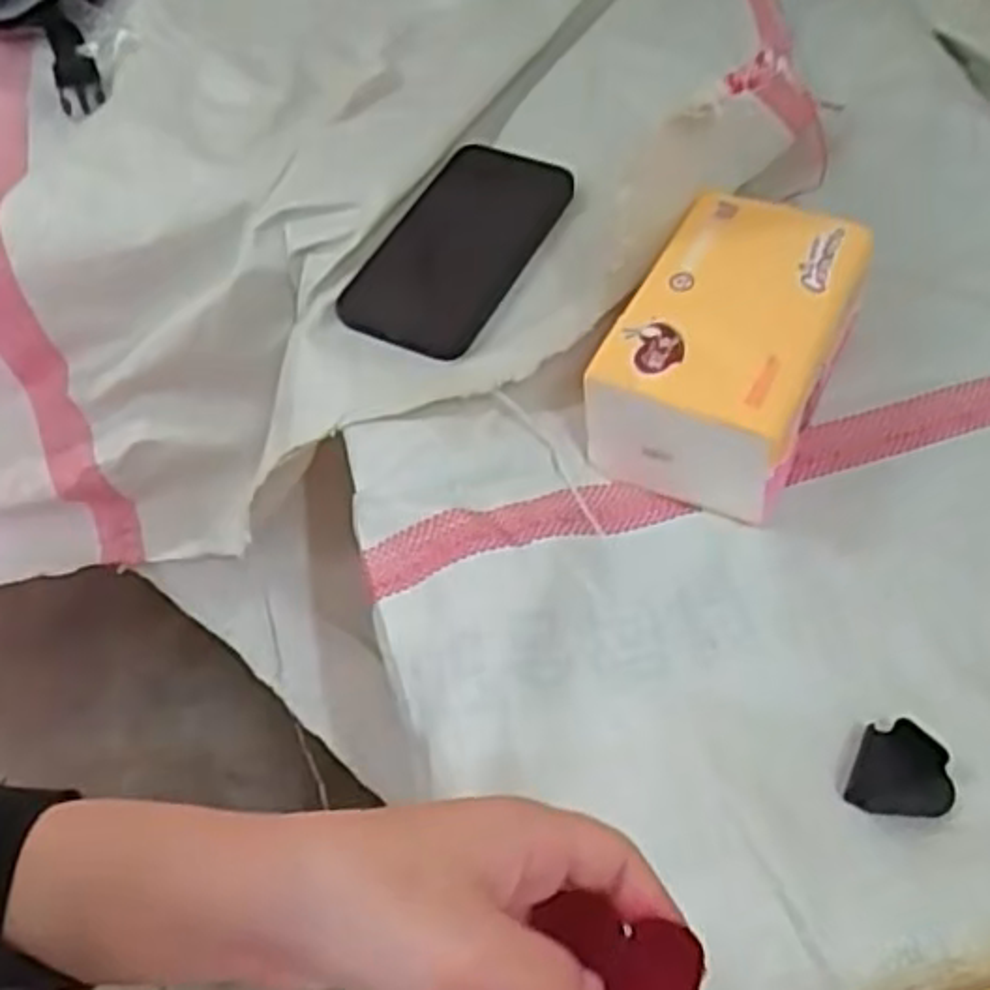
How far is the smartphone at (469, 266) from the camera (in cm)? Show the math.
Edges: (520, 155), (387, 342)
Physical size parallel to the image plane ≈ 13.5 cm
Size in pixels = √((520 - 387)² + (342 - 155)²) = 229 px
Focal length ≈ 1060 px
Depth = focal length · physical size / size in pixels = 1060 · 13.5 / 229 = 62.5 cm
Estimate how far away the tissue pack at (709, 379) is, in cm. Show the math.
Edges: (778, 203), (657, 493)
Physical size parallel to the image plane ≈ 15.2 cm
Size in pixels = √((778 - 657)² + (493 - 203)²) = 314 px
Depth = focal length · physical size / size in pixels = 1060 · 15.2 / 314 = 51.3 cm
